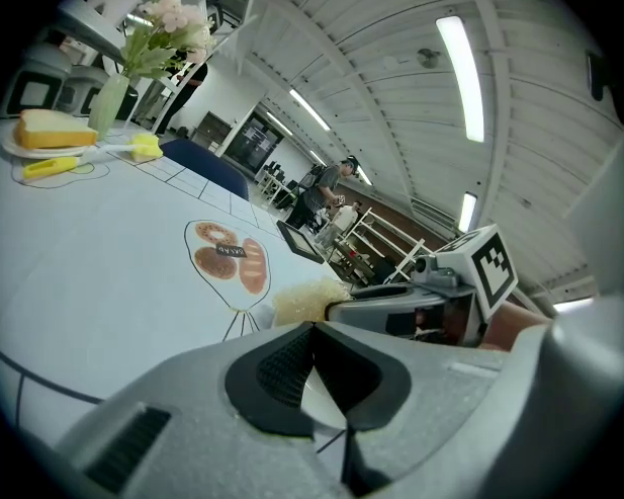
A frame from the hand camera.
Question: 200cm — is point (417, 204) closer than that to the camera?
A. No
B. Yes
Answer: A.

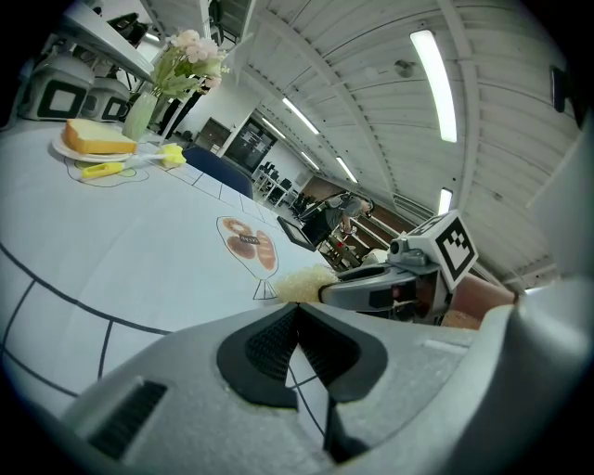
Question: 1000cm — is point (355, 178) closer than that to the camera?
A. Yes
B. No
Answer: A.

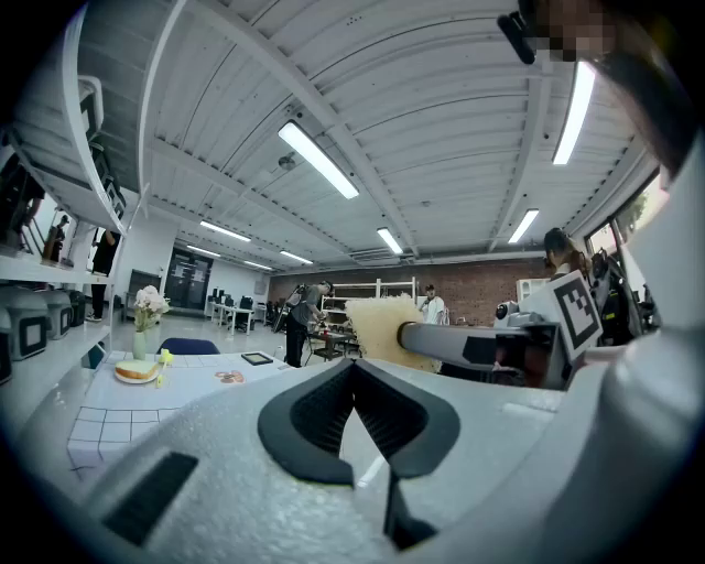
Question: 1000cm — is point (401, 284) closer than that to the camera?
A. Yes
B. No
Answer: A.

